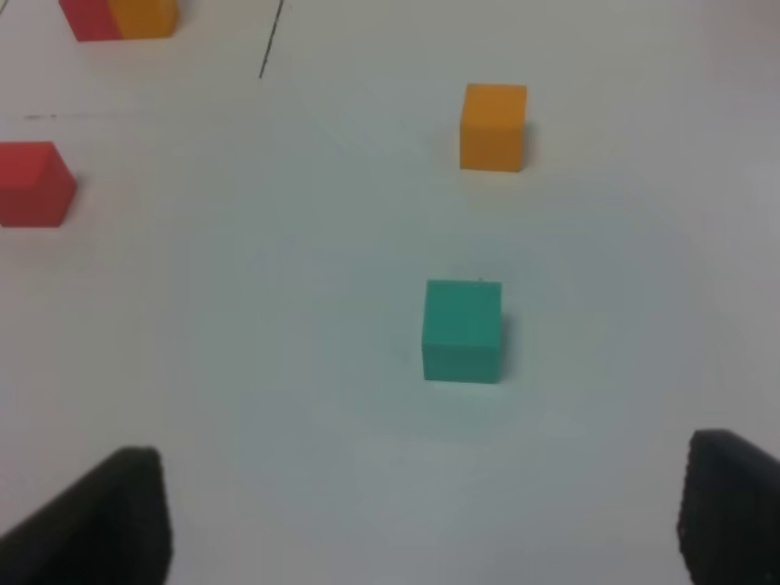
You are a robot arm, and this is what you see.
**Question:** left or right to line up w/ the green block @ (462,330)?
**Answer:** right

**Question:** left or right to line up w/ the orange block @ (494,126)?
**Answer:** right

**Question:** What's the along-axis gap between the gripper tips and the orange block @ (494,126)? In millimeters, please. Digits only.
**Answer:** 379

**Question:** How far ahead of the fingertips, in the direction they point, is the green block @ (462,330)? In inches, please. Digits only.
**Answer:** 9.8

